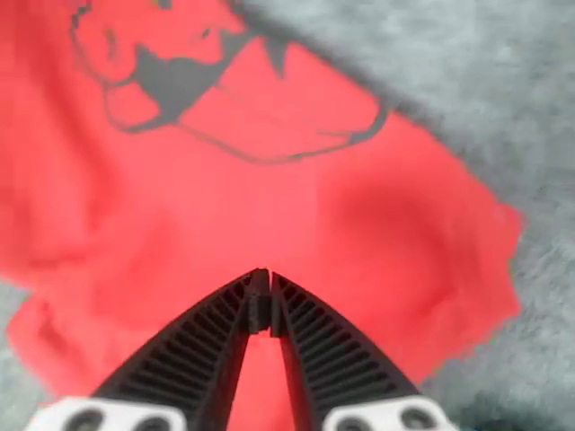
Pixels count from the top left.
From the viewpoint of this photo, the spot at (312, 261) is 18.3 cm away.
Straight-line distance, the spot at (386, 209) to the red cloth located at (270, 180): 5.2 cm.
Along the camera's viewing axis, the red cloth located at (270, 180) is 16.9 cm out.
